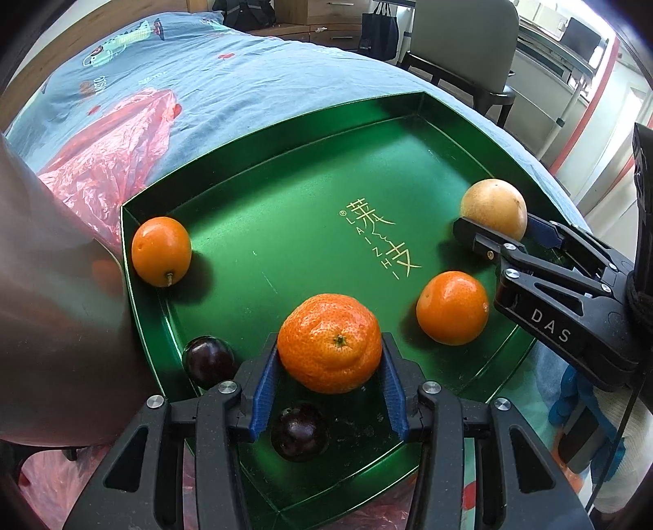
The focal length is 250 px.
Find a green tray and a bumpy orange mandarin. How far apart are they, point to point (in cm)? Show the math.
Green tray: pixel (285, 171), depth ≈ 17.6 cm
Bumpy orange mandarin: pixel (330, 341), depth ≈ 8.9 cm
Difference across the image ≈ 10.8 cm
Depth difference = 17.6 - 8.9 = 8.7 cm
Total distance = sqrt(difference across the image^2 + depth difference^2) = sqrt(10.8^2 + 8.7^2) = 13.9 cm
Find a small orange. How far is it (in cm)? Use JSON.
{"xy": [161, 250], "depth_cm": 11.4}
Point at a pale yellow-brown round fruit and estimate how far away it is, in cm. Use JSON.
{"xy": [492, 207], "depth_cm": 12.6}
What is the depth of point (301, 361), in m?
0.09
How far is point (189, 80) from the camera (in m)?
0.29
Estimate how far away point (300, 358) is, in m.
0.09
